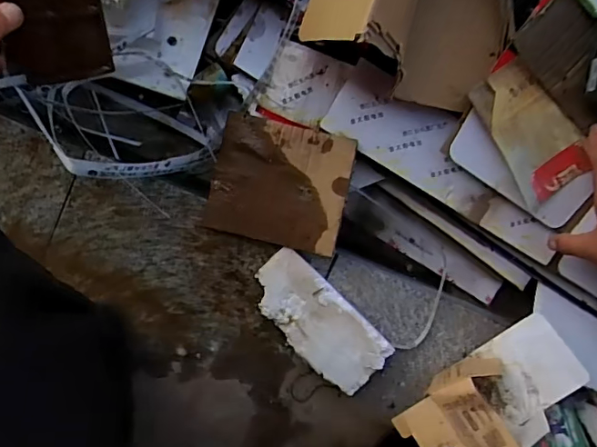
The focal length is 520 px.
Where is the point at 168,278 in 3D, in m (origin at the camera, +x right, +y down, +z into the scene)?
(-0.148, 0.063, 0.591)

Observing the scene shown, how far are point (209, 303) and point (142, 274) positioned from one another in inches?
3.26

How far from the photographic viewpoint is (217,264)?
1.945ft

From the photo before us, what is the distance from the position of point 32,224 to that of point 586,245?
569 mm

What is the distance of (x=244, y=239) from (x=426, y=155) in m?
0.224

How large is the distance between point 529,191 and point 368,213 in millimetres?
203

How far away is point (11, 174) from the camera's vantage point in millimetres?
557

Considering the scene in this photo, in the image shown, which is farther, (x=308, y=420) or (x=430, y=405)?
(x=308, y=420)

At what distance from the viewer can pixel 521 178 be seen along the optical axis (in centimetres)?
53.8

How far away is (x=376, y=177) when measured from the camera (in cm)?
62.8

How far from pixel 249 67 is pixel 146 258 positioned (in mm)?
243

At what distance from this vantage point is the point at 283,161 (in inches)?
22.31

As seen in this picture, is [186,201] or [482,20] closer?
[482,20]

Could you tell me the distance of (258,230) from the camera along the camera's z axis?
574mm

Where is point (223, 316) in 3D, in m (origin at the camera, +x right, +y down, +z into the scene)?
(-0.087, 0.108, 0.601)

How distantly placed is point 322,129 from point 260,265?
0.554ft

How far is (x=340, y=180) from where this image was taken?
564 mm

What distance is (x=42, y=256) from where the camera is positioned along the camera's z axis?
0.566 meters

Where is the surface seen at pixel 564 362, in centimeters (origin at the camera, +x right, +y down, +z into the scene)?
(30.0, 15.7, 58.4)

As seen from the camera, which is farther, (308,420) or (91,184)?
(308,420)

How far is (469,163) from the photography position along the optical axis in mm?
552
